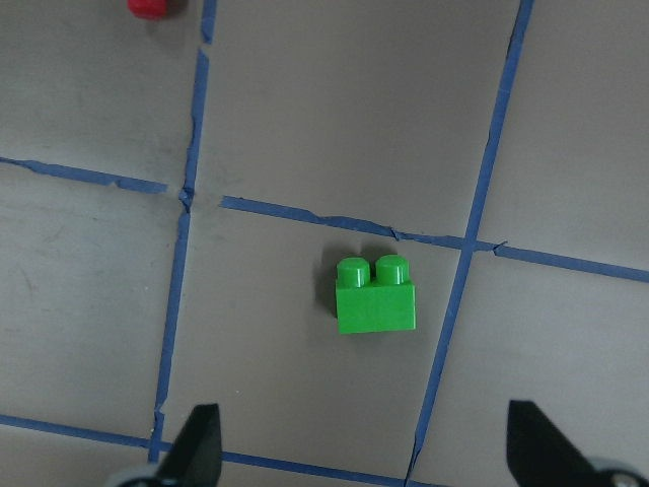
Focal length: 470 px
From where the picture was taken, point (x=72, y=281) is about 403 millimeters away.
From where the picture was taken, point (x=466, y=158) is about 379 millimeters away.
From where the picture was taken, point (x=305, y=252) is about 396 millimeters away.
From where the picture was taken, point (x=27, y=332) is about 413 millimeters away.
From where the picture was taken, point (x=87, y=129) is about 375 millimeters away.
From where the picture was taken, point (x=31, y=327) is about 412 millimeters away.
